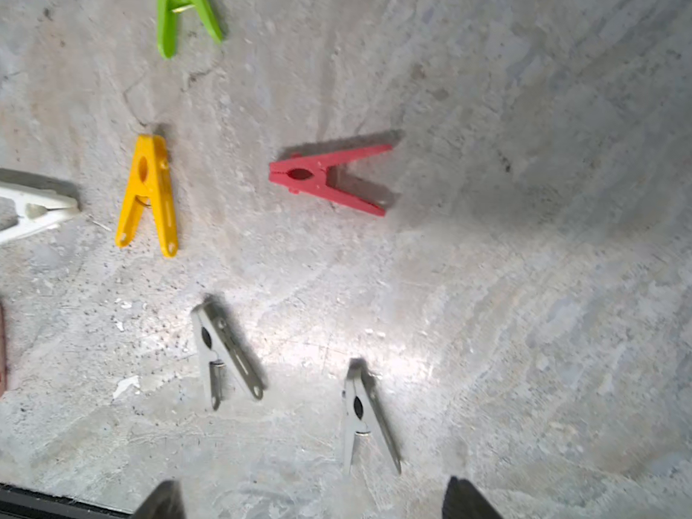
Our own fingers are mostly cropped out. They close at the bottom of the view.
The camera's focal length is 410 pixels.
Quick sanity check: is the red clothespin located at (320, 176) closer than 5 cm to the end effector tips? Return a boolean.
False
